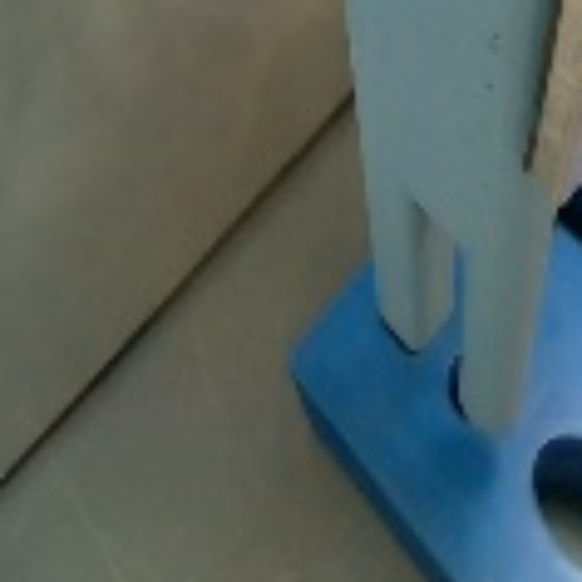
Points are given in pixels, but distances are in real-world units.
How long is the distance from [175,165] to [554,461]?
0.645 ft

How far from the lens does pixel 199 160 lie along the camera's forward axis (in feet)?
1.220

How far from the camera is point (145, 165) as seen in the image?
1.189 feet

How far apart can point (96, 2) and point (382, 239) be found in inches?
7.18

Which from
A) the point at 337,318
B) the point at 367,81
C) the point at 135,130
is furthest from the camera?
the point at 135,130

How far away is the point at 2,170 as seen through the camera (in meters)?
0.341

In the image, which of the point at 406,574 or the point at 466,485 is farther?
the point at 406,574

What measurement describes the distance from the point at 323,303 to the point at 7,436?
141 millimetres

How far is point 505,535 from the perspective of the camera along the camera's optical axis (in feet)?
0.843

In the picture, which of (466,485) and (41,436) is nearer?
(466,485)

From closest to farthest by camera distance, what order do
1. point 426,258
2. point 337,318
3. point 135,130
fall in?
point 426,258, point 337,318, point 135,130

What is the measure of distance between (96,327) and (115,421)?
3.3cm

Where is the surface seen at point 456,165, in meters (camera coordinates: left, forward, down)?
(-0.036, 0.166, -0.021)

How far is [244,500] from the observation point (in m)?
0.335

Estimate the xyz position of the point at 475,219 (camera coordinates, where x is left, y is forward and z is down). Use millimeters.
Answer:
(-42, 173, -12)

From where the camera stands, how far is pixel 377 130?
18.9 cm

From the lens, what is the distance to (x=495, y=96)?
13.9cm

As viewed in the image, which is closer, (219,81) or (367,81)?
(367,81)

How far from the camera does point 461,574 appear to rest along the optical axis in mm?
256

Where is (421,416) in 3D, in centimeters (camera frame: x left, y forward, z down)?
(-4.7, 27.9, 3.4)

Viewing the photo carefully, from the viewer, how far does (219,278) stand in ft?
1.242

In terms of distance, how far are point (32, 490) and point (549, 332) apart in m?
0.227

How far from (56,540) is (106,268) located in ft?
0.288
